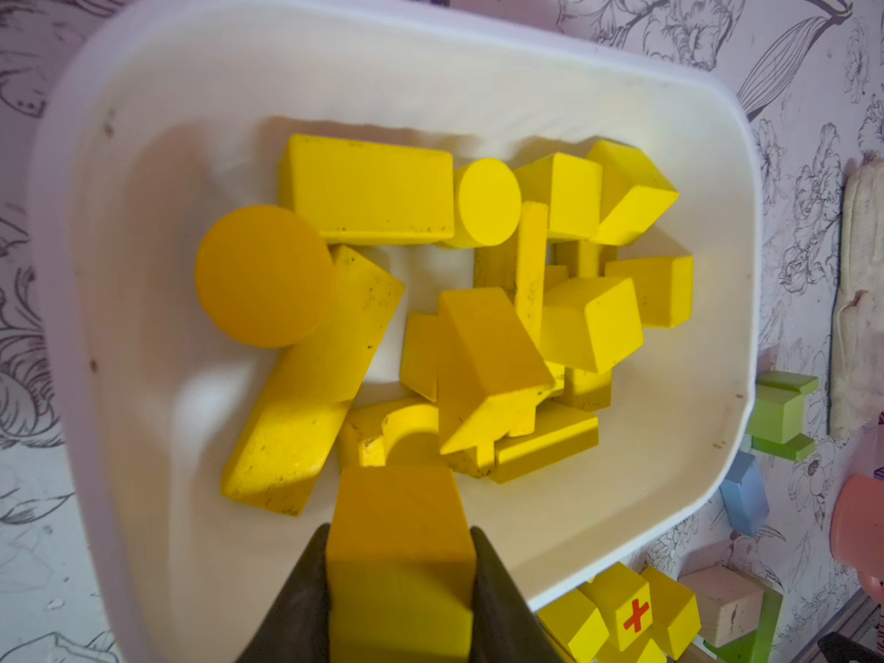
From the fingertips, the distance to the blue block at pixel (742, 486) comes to 32 cm.
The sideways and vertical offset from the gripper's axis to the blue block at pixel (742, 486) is 25 cm to the right and 14 cm down.
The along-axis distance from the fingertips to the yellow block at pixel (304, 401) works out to 5 cm.
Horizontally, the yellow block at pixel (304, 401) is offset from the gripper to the left.
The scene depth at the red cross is 21 cm.
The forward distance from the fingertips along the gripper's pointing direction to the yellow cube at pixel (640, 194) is 10 cm.
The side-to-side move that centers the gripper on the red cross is 13 cm to the right.
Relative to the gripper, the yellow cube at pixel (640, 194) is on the right.
